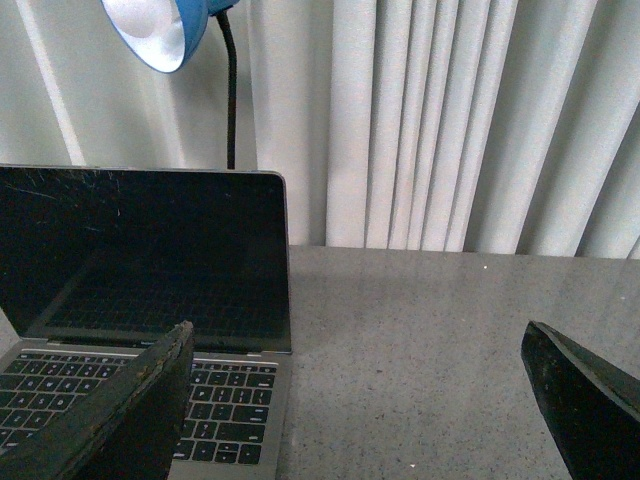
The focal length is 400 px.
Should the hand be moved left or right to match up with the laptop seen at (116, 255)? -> left
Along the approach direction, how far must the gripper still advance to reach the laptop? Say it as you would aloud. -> nine inches
